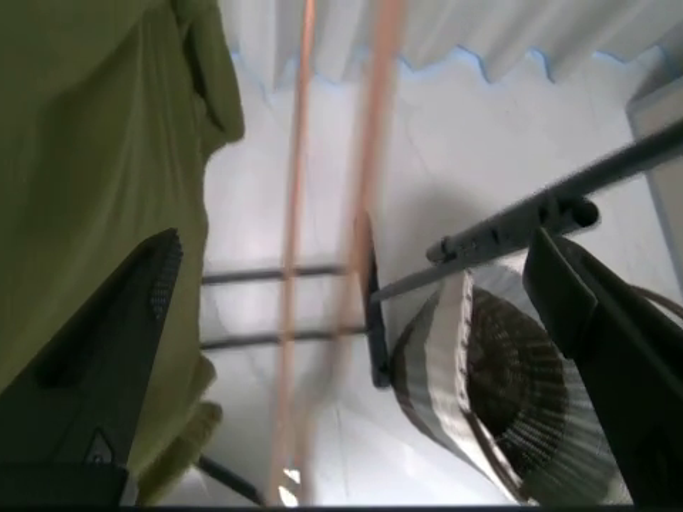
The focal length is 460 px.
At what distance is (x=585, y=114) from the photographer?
1316mm

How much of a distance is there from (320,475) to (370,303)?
1.295 ft

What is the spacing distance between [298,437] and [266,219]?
0.499 meters

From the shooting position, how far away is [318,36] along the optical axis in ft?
3.371

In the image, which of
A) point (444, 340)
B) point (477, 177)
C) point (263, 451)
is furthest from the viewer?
point (477, 177)

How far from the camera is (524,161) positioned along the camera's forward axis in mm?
1259

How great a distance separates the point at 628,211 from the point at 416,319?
746 mm

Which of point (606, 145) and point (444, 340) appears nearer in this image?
point (444, 340)

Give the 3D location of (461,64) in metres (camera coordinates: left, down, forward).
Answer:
(-0.327, -0.523, 1.266)

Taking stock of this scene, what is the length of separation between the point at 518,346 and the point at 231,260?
0.677 m

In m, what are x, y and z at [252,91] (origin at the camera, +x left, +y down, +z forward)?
(0.220, -0.405, 1.123)

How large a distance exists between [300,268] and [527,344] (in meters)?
0.533

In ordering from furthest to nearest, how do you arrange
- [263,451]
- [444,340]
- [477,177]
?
[477,177]
[263,451]
[444,340]

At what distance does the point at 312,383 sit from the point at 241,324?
8.16 inches

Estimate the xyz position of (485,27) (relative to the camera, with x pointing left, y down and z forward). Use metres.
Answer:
(-0.356, -0.564, 1.144)

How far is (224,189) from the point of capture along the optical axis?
42.23 inches

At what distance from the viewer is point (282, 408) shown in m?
1.014

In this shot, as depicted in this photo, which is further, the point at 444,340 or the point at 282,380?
the point at 282,380

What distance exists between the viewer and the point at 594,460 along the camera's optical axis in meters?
0.849

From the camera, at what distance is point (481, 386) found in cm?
107.7

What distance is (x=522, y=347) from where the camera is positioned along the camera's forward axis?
40.80 inches

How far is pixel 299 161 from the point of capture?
3.678 feet
